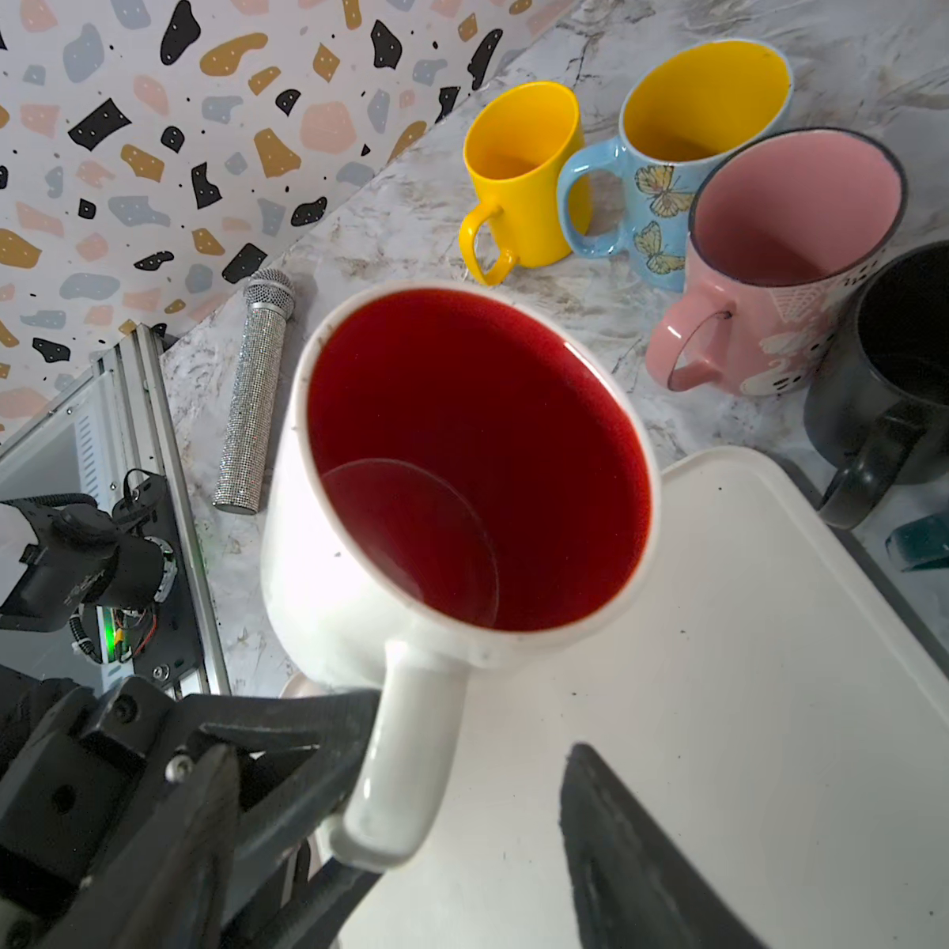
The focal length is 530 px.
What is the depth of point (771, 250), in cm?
32.4
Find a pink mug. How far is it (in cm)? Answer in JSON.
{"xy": [799, 209], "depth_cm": 29.3}
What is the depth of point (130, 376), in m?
0.639
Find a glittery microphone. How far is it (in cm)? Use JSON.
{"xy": [271, 294], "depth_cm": 52.0}
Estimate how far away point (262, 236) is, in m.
0.645
